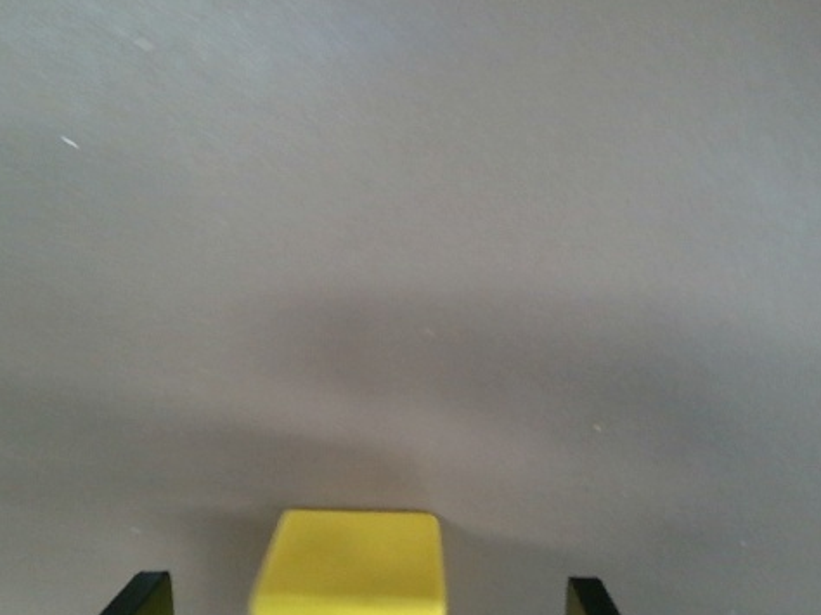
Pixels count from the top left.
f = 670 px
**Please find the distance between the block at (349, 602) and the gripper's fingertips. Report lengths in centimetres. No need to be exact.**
1 centimetre

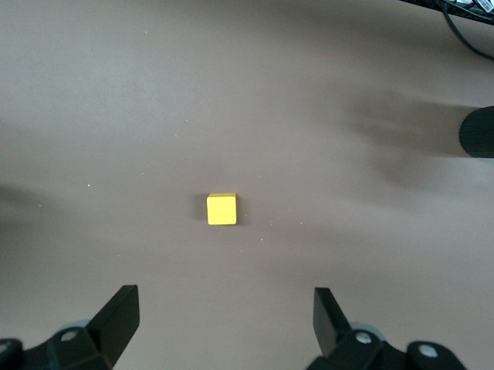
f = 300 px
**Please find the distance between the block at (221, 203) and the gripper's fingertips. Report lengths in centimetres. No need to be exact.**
36 centimetres

